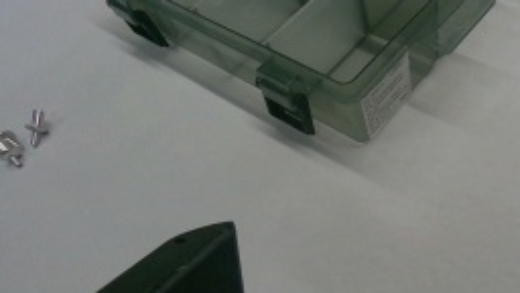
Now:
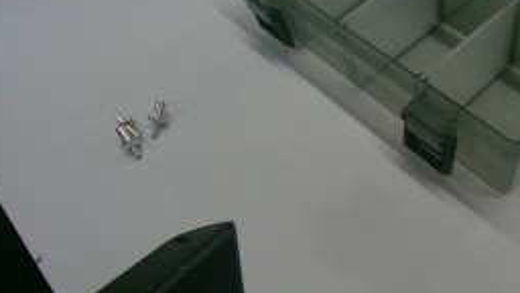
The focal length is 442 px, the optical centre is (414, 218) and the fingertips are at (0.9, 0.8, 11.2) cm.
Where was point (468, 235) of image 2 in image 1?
[335, 184]
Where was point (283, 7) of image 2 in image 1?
[145, 7]
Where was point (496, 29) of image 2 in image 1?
out of view
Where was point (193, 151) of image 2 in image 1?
[75, 152]
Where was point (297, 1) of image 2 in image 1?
out of view
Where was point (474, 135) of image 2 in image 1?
[326, 93]
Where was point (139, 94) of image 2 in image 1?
[18, 109]
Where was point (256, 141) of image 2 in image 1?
[137, 134]
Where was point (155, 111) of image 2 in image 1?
[33, 121]
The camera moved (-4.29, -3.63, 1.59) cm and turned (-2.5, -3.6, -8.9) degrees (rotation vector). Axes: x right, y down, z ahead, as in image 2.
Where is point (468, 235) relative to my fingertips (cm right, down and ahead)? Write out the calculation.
In image 1: (335, 184)
Lens distortion: small
Corrected for the turn = (335, 184) rotated by (2.5, 3.6, 8.9) degrees = (371, 155)
Parallax in x = 371 - 468 = -97 px
Pixels from centre = 371 - 414 = -43 px
Depth = (focal length * move right - pixels from centre * move ahead) / parallax = (442 * (-4.29) - (-43) * 1.59) / (-97) = (-1896.18 - (-68.37)) / (-97) = -1827.81 / (-97) = 18.8 cm
Right of the camera = (x - centre x) * depth / focal length = (468 - 414) * 18.8 / 442 = 2.3 cm
Down from the camera = (y - centre y) * depth / focal length = (235 - 218) * 18.8 / 442 = 0.7 cm
Offset = (right, down, depth) - fingertips = (2.3, 0.7, 18.8) - (0.9, 0.8, 11.2) = (1.4, -0.1, 7.6) cm
Between the fingers? no
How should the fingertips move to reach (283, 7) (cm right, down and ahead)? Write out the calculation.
In image 1: (145, 7)
Lens distortion: small
Corrected for the turn = (145, 7) rotated by (2.5, 3.6, 8.9) degrees = (212, -47)
Parallax in x = 212 - 283 = -71 px
Pixels from centre = 212 - 414 = -202 px
Depth = (focal length * move right - pixels from centre * move ahead) / parallax = (442 * (-4.29) - (-202) * 1.59) / (-71) = (-1896.18 - (-321.18)) / (-71) = -1575 / (-71) = 22.2 cm
Right of the camera = (x - centre x) * depth / focal length = (283 - 414) * 22.2 / 442 = -6.6 cm
Down from the camera = (y - centre y) * depth / focal length = (7 - 218) * 22.2 / 442 = -10.6 cm
Offset = (right, down, depth) - fingertips = (-6.6, -10.6, 22.2) - (0.9, 0.8, 11.2) = (-7.5, -11.4, 11.0) cm
Between the fingers? no
